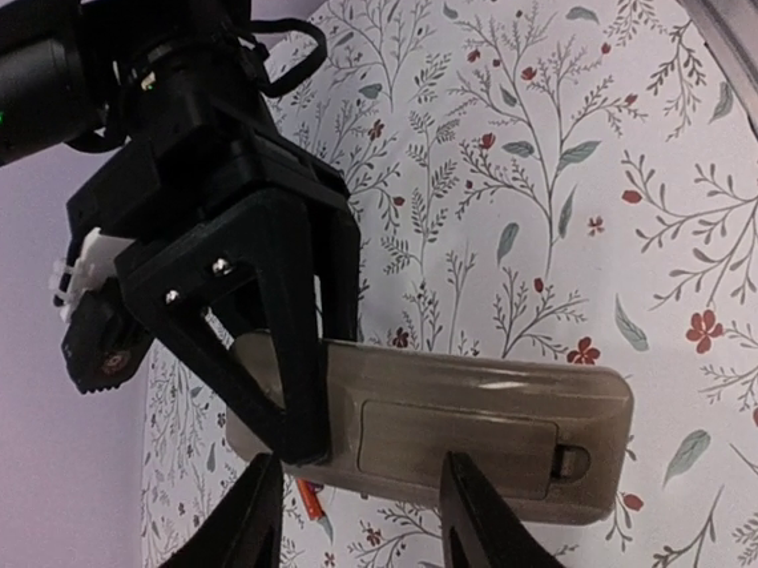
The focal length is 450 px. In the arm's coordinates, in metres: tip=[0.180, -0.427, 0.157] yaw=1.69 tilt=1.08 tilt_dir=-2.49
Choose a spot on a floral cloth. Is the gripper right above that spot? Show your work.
Floral cloth: pixel (528, 116)
Where the gripper would land: (575, 443)
Offset right in the image ≈ 0.003 m
Offset up in the image ≈ 0.196 m
Image right, in the arm's axes = (cos(yaw), sin(yaw)) = (cos(1.69), sin(1.69)) = (-0.119, 0.993)
Image up, in the arm's axes = (-sin(yaw), cos(yaw)) = (-0.993, -0.119)
Move = offset right * image right + offset up * image up = 0.003 * (-0.119, 0.993) + 0.196 * (-0.993, -0.119) = (-0.195, -0.020) m
Goal = tip + move = (0.180, -0.427) + (-0.195, -0.020) = (-0.015, -0.447) m
Distance to move = sqrt((-0.195)^2 + (-0.020)^2) = 0.196 m
Lined up (within 0.02 m)? 0.196 >= 0.02, so no
